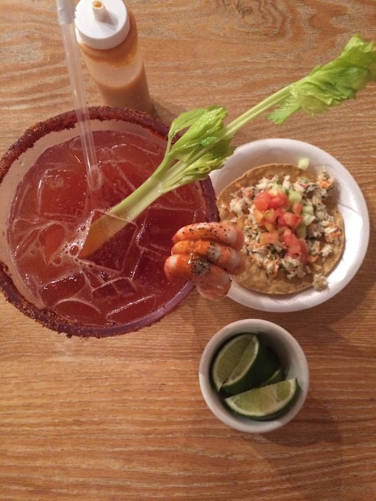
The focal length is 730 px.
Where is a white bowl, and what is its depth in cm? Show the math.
Position in the image: (344, 206)
Edges: (279, 138), (326, 300)
Span in the image = sqrt((326 - 279)^2 + (300 - 138)^2) = 169 px
Physical span ≈ 15.2 cm
Depth = focal length * physical span / span in the image = 730 * 15.2 / 169 = 65.7 cm
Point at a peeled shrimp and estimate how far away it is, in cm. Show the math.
Position in the image: (207, 257)
Edges: (164, 268), (242, 246)
Span in the image = sqrt((242 - 164)^2 + (268 - 246)^2) = 81 px
Physical span ≈ 5.5 cm
Depth = focal length * physical span / span in the image = 730 * 5.5 / 81 = 49.6 cm
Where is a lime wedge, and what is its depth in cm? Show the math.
Position in the image: (265, 400)
Edges: (230, 408), (298, 391)
Span in the image = sqrt((298 - 230)^2 + (408 - 391)^2) = 70 px
Physical span ≈ 5.6 cm
Depth = focal length * physical span / span in the image = 730 * 5.6 / 70 = 58.4 cm
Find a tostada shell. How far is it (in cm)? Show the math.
Position in the image: (252, 268)
Edges: (258, 167), (297, 291)
Span in the image = sqrt((297 - 258)^2 + (291 - 167)^2) = 130 px
Physical span ≈ 11.7 cm
Depth = focal length * physical span / span in the image = 730 * 11.7 / 130 = 65.7 cm
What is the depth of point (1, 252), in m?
0.555
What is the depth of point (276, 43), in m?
0.685
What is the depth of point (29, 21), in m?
0.686
